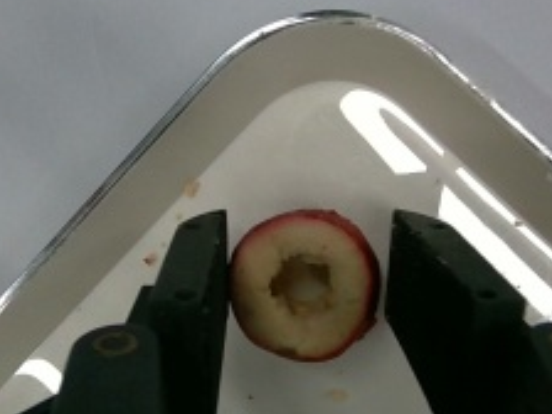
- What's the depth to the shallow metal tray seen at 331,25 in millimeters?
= 102
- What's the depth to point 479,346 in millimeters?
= 69
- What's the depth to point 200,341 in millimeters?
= 70
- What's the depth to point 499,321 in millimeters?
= 69
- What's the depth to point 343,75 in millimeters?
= 115
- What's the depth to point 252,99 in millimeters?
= 117
